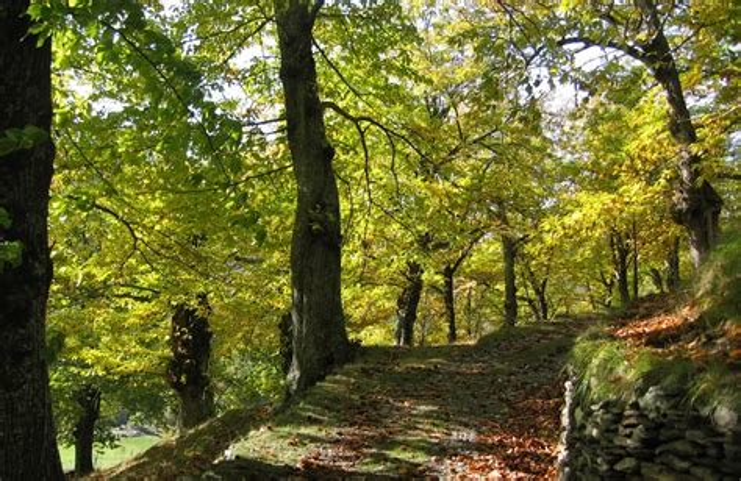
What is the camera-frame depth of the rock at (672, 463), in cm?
444.5
